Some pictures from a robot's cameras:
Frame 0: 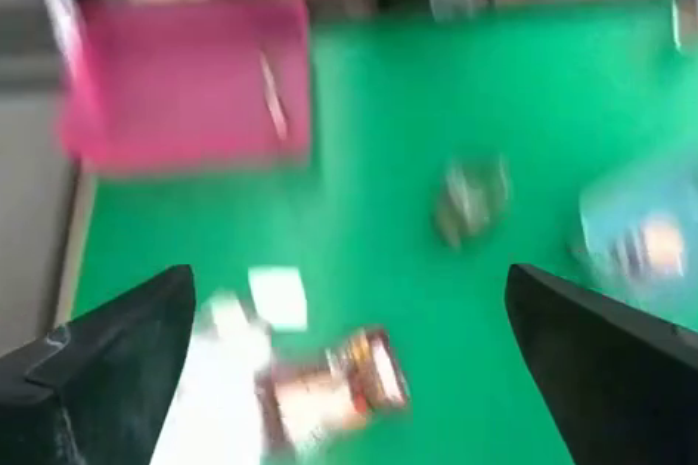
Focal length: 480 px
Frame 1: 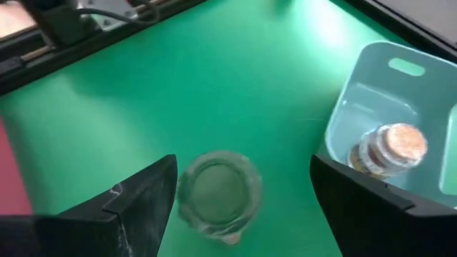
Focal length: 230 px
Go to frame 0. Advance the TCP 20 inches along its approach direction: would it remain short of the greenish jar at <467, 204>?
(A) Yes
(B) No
(B)
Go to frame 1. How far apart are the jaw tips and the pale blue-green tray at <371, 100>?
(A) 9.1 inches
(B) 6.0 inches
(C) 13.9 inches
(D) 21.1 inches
(A)
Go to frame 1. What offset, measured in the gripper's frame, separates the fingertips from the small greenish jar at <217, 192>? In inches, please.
0.6 inches left / 0.7 inches down / 0.2 inches forward
